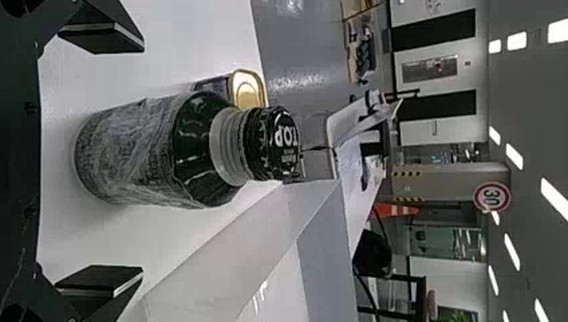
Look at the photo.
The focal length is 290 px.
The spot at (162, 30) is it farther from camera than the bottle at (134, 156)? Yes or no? yes
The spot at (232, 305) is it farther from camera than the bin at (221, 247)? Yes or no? no
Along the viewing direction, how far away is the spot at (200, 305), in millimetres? Its depth is about 191 mm.
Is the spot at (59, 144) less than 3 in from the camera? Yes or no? no
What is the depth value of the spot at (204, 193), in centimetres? About 14.7 cm from the camera.
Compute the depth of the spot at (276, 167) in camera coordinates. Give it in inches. Maybe 5.6 in.
